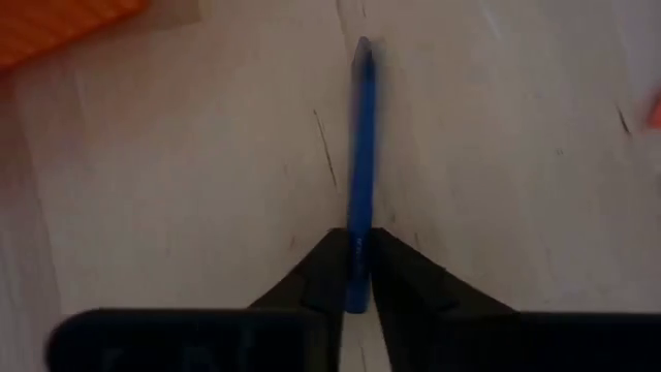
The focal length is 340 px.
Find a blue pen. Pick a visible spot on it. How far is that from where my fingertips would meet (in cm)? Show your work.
Where the fingertips would meet: at (363, 247), depth ~ 11.0 cm
Blue pen: at (362, 191), depth ~ 8.3 cm
Ahead = object depth - fingertip depth = 8.3 - 11.0 = -2.7 cm
Right of the fingertips ~ -0.3 cm
Down from the fingertips ~ -1.8 cm
Straight-line distance = sqrt(ahead**2 + right**2 + down**2) = sqrt((-2.7)**2 + (-0.3)**2 + (-1.8)**2) = 3.3 cm
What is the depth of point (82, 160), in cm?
9.0
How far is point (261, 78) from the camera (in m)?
0.090
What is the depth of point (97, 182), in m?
0.090
